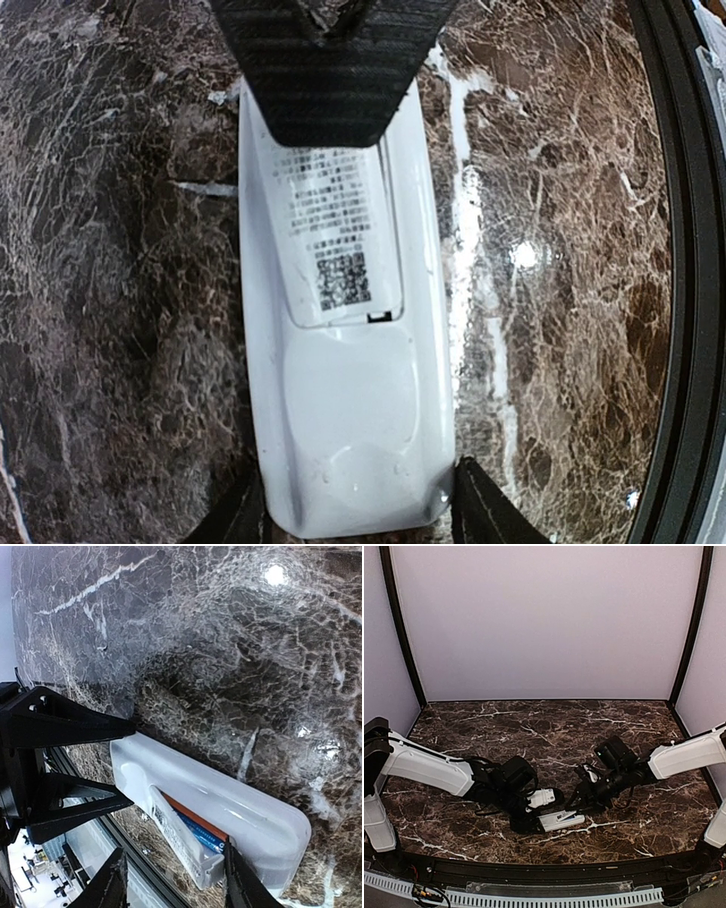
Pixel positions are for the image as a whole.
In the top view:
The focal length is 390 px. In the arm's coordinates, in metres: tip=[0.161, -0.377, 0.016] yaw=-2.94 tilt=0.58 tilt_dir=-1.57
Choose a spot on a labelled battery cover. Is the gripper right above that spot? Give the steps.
Labelled battery cover: at (335, 238)
Spot straight below the gripper: (362, 480)
Offset right in the image ≈ -0.007 m
Offset up in the image ≈ 0.059 m
Image right, in the arm's axes = (cos(yaw), sin(yaw)) = (cos(-2.94), sin(-2.94)) = (-0.980, -0.200)
Image up, in the arm's axes = (-sin(yaw), cos(yaw)) = (0.200, -0.980)
Move = offset right × image right + offset up × image up = -0.007 × (-0.980, -0.200) + 0.059 × (0.200, -0.980) = (0.019, -0.056) m
New position = tip + move = (0.161, -0.377) + (0.019, -0.056) = (0.180, -0.433) m
Distance to move = √(0.019² + (-0.056)²) = 0.059 m
Lined up (within 0.02 m)? 0.059 ≥ 0.02, so no
